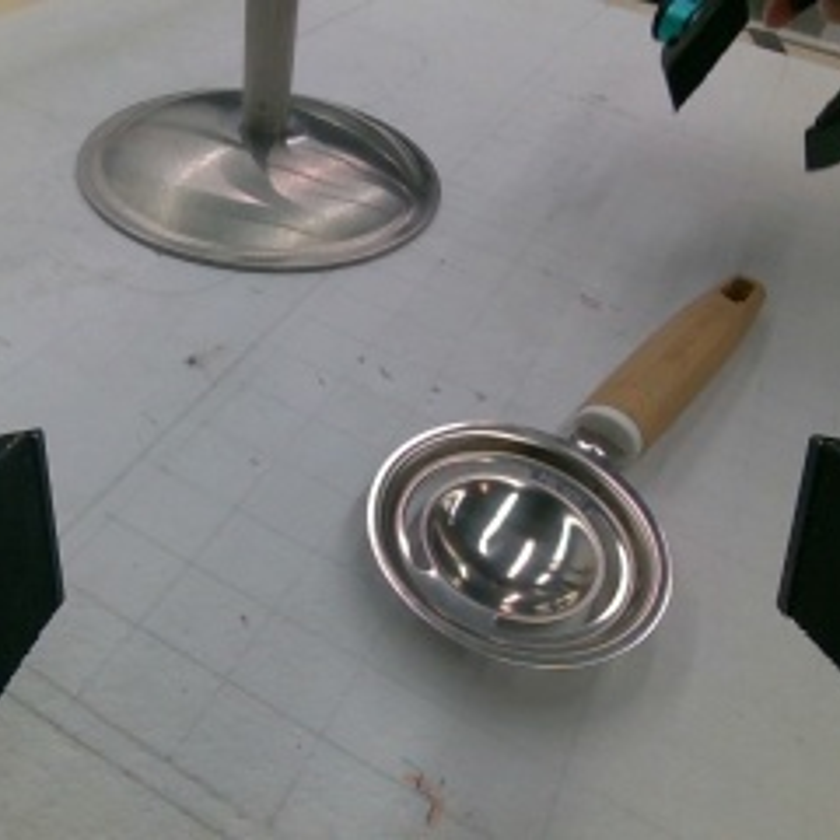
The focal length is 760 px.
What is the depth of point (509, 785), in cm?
15.5
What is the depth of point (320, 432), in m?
0.22
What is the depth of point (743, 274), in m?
0.31
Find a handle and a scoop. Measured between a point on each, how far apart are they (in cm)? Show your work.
Handle: at (649, 390), depth ≈ 21.9 cm
Scoop: at (516, 537), depth ≈ 18.9 cm
Offset across the image ≈ 5.9 cm
Depth offset = 21.9 - 18.9 = 3.0 cm
Straight-line distance = √(offset across the image² + depth offset²) = √(5.9² + 3.0²) = 6.6 cm
